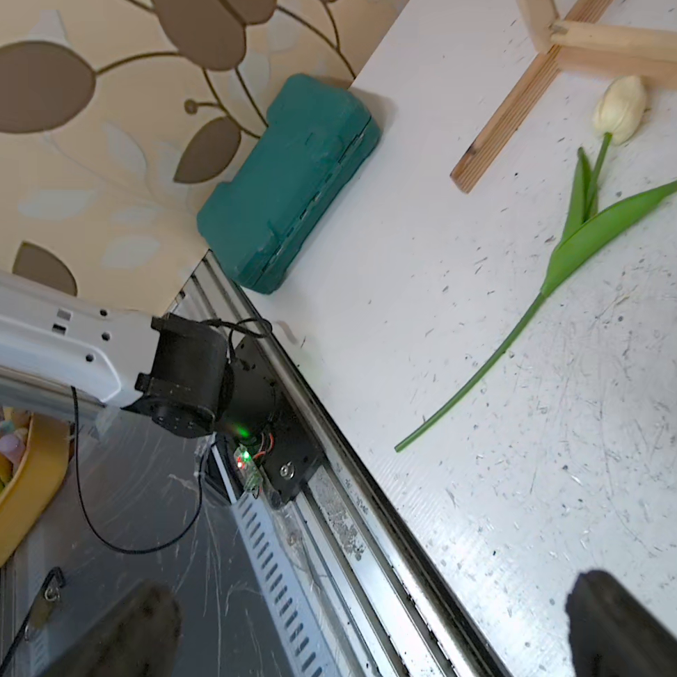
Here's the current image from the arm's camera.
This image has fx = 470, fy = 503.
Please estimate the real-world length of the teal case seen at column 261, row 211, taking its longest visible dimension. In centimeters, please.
It comes to about 23.5 cm.

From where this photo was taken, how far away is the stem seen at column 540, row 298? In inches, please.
Depth: 13.8 in.

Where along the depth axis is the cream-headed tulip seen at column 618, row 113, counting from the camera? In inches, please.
The camera is 13.3 in from the cream-headed tulip seen at column 618, row 113.

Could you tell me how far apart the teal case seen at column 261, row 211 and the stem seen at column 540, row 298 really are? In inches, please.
I get 13.3 in.

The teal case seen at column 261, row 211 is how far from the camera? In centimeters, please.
I'd estimate 54.8 cm.

